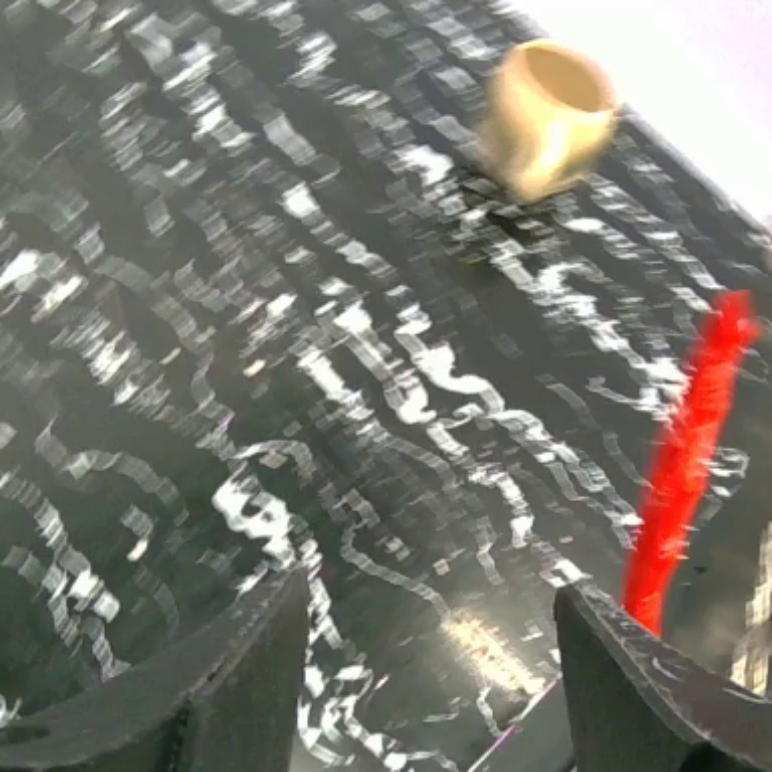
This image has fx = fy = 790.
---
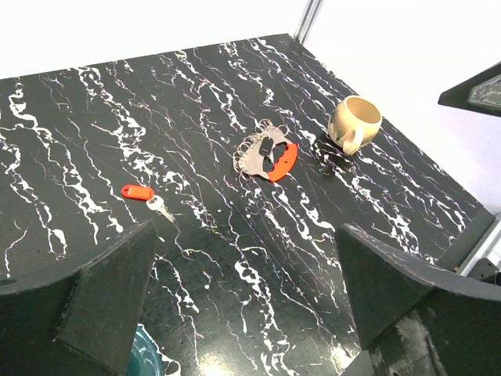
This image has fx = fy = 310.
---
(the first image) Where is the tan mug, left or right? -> right
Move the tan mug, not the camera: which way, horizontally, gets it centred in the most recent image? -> left
